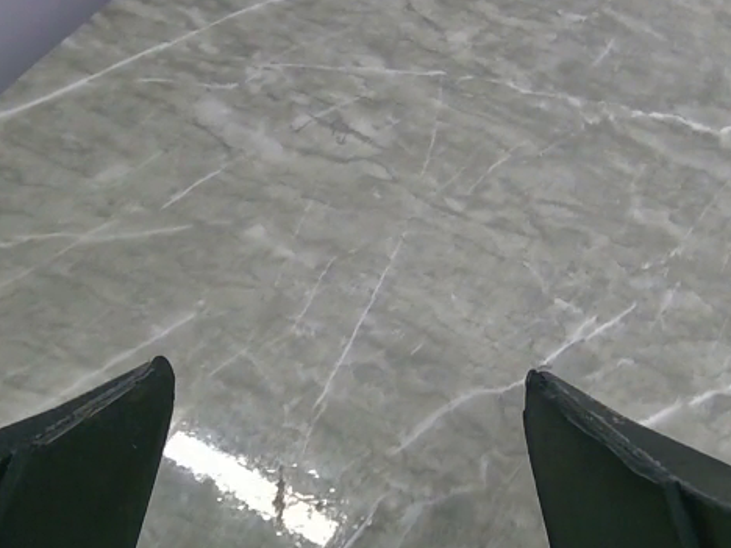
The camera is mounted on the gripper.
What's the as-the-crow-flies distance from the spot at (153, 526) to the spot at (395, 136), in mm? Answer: 198
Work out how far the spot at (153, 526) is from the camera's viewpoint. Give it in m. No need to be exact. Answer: 0.20
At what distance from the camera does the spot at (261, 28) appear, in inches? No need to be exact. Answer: 12
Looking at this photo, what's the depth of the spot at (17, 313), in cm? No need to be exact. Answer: 23
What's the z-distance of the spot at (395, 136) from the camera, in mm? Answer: 297
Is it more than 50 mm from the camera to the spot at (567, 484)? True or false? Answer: True.
